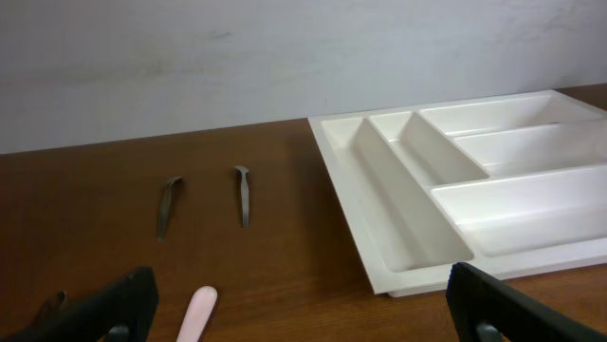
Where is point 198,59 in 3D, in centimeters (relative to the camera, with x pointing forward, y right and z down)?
(54.2, -18.8, -19.9)

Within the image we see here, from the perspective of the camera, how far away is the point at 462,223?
1.134ft

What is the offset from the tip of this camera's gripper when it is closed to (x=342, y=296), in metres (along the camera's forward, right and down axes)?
(0.182, 0.035, 0.079)

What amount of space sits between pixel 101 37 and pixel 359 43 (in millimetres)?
444

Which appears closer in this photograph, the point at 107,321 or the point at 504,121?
the point at 107,321

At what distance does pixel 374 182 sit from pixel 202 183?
245 mm

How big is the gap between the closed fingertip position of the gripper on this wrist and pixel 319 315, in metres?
0.191

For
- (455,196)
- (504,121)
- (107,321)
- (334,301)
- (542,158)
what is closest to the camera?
(107,321)

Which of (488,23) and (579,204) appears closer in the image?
(579,204)

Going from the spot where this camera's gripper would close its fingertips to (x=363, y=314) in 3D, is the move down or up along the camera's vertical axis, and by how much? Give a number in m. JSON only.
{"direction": "down", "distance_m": 0.088}

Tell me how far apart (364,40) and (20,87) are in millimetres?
605

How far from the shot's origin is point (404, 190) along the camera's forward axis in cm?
36.4

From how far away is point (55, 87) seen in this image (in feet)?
1.729

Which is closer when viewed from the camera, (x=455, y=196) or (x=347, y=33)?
(x=455, y=196)

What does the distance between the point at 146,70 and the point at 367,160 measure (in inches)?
16.22

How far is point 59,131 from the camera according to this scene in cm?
56.2

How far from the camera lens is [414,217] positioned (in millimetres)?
338

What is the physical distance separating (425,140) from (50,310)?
1.604 ft

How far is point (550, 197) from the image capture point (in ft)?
1.137

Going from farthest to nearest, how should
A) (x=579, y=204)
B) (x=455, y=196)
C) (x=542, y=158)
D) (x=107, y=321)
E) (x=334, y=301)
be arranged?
1. (x=542, y=158)
2. (x=579, y=204)
3. (x=455, y=196)
4. (x=334, y=301)
5. (x=107, y=321)

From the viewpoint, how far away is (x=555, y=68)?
0.656 m

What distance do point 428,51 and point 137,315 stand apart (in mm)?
649

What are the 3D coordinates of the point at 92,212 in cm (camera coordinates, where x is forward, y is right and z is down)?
(40.4, -28.1, 5.3)

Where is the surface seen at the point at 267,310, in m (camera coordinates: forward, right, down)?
(0.271, -0.033, 0.122)

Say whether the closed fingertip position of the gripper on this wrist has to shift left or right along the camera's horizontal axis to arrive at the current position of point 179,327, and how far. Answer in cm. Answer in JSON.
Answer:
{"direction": "left", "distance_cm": 10.6}

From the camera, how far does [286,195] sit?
0.409 m

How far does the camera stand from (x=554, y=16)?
602 mm
